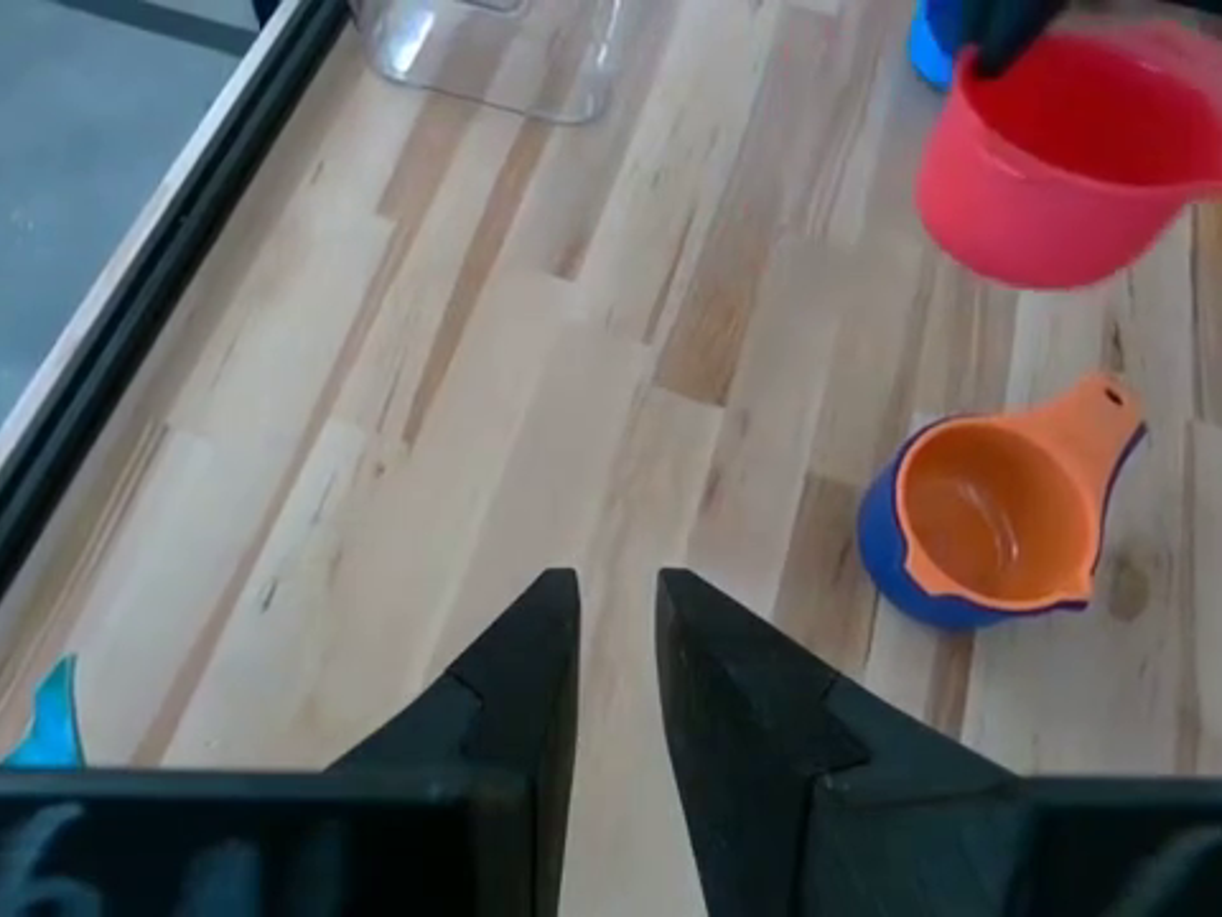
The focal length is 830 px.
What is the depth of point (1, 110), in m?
1.56
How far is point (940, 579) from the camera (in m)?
0.32
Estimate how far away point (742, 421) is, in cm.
40.4
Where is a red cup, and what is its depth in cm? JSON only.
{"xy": [1080, 143], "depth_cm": 25.5}
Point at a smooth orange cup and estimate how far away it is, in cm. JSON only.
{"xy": [983, 508], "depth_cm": 37.7}
